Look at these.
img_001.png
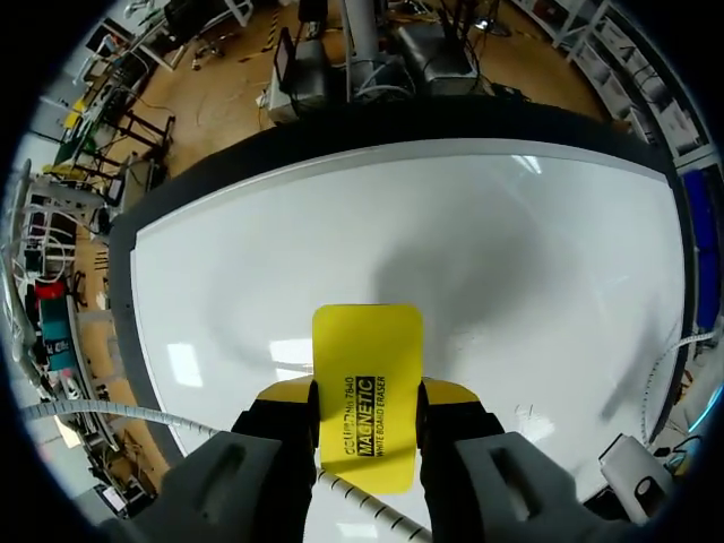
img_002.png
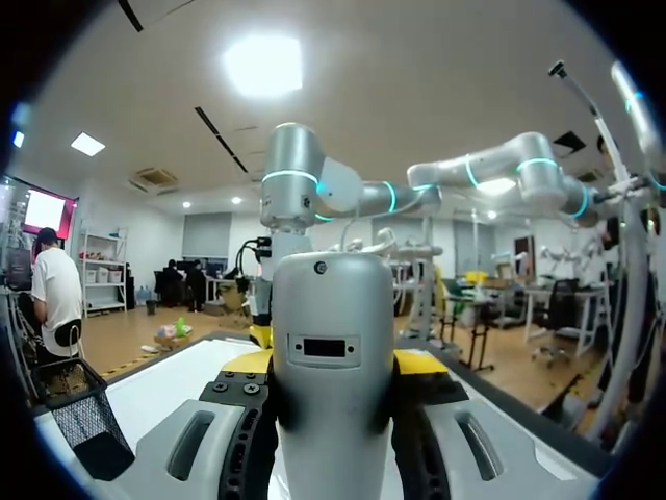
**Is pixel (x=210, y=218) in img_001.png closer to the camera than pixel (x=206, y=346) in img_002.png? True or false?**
true

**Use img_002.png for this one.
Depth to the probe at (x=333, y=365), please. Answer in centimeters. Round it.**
7

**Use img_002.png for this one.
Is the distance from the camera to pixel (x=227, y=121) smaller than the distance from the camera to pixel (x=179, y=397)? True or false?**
false

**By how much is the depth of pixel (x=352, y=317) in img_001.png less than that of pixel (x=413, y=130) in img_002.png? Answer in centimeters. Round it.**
214

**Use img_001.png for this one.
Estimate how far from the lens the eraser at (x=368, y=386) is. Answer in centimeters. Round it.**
9

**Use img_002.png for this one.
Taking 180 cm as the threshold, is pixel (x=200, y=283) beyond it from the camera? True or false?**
true

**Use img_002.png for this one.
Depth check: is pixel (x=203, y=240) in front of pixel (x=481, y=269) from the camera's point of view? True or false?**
false

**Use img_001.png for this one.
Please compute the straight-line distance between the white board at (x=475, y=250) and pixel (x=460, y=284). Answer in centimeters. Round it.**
3

